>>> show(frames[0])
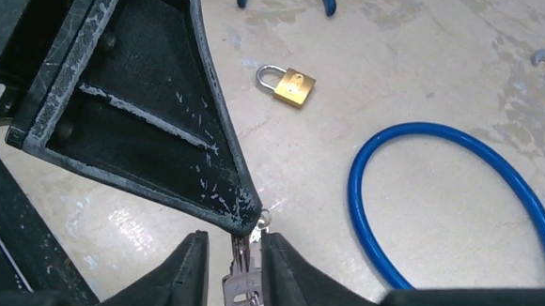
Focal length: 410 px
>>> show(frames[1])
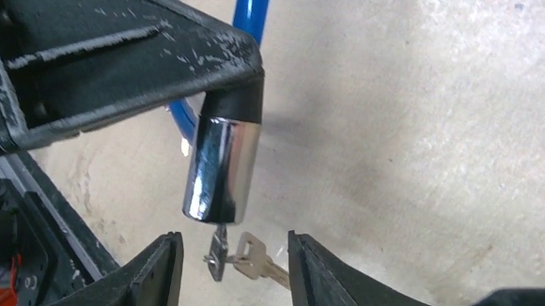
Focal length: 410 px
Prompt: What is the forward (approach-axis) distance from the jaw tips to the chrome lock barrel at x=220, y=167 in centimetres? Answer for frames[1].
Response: That'd be 1.5 centimetres.

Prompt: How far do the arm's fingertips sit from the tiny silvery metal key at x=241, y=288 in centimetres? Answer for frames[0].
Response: Distance is 2.8 centimetres.

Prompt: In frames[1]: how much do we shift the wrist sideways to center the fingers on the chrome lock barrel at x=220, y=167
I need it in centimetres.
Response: 0.6 centimetres to the left or so.

